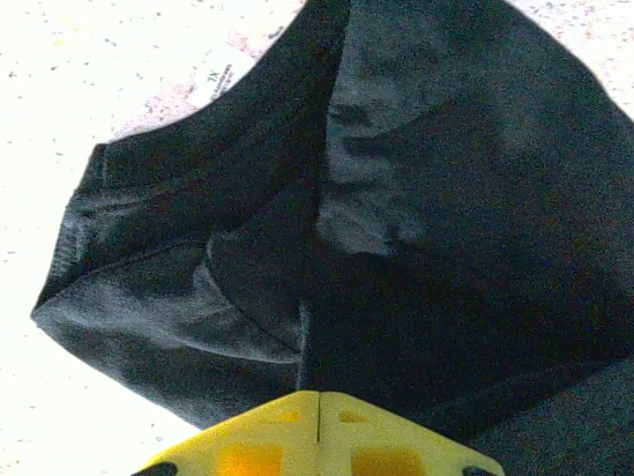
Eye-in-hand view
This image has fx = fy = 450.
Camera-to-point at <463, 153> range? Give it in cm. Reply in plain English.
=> The range from the camera to the point at <463, 153> is 19.6 cm.
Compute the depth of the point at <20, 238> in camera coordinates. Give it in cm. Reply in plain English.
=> Seen from the camera, the point at <20, 238> lies at a depth of 18.6 cm.
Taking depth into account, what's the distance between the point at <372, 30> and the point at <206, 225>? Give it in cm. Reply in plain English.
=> The direct distance between the point at <372, 30> and the point at <206, 225> works out to 10.8 cm.
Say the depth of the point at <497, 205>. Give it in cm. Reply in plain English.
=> The point at <497, 205> appears at a camera distance of 19.6 cm.
